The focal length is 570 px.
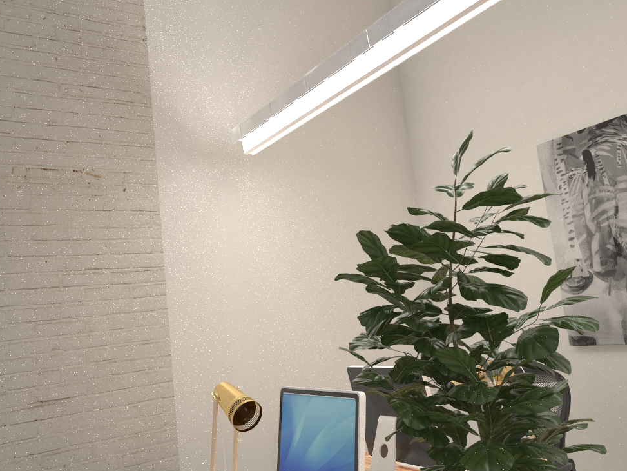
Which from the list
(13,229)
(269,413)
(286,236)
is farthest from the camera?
(286,236)

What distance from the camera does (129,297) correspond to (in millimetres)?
2978

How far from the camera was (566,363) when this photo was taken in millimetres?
1048

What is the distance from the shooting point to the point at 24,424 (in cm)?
261

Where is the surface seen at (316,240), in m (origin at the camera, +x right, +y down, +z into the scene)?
(0.02, 0.04, 3.71)

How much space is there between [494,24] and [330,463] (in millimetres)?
3025

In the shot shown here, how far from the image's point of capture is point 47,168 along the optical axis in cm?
287

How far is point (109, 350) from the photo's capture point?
2.88 metres

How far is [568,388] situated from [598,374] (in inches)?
24.8

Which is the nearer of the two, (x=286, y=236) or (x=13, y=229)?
(x=13, y=229)

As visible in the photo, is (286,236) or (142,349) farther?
(286,236)

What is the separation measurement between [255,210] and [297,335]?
0.81 meters

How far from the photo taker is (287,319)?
3481 mm

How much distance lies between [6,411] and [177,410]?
80 centimetres

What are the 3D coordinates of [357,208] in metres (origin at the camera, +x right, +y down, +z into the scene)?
(0.31, -0.18, 3.95)

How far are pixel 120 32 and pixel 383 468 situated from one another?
2643mm

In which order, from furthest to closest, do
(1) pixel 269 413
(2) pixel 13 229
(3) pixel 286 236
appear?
(3) pixel 286 236
(1) pixel 269 413
(2) pixel 13 229

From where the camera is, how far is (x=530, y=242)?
3.48 meters

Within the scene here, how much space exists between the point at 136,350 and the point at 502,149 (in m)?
2.38

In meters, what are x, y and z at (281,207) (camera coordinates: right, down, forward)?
(-0.20, -0.18, 3.60)

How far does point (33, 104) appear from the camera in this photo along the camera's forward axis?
2.89m

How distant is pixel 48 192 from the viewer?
9.36 feet

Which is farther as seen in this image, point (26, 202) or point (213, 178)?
point (213, 178)
